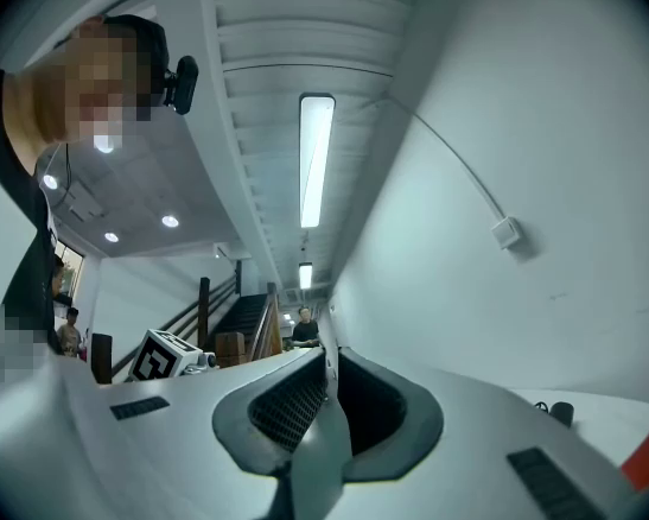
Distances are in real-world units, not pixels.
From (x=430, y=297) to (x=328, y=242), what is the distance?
200.4 cm

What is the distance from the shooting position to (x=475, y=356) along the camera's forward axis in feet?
2.080

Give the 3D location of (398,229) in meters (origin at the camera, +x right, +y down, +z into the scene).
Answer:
(0.540, -0.223, 1.246)

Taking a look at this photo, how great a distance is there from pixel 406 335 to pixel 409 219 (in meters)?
0.867

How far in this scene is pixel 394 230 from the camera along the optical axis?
4.243ft

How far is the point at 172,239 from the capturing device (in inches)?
105.71

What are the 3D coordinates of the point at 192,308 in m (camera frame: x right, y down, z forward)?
(-2.285, 0.836, 2.658)

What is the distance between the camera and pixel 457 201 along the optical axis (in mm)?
695

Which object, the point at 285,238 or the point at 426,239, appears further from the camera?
the point at 285,238

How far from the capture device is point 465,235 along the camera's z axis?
0.682 meters

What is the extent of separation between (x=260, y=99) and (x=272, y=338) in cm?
307.3

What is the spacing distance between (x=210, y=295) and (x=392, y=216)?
12.033ft

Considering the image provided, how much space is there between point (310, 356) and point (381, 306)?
5.553 ft

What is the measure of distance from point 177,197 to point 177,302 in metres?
1.589

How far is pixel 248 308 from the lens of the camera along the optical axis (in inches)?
160.55

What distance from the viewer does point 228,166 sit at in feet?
3.782

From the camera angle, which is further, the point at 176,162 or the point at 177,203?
the point at 177,203

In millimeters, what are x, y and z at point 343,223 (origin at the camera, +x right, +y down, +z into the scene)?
(265, -507, 2461)

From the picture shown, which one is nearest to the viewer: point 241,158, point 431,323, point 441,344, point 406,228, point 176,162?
point 441,344

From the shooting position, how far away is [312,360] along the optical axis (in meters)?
0.091

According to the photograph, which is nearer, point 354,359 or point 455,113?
point 354,359

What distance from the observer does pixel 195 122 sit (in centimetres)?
80.0

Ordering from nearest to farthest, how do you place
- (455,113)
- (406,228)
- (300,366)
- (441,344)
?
(300,366)
(455,113)
(441,344)
(406,228)
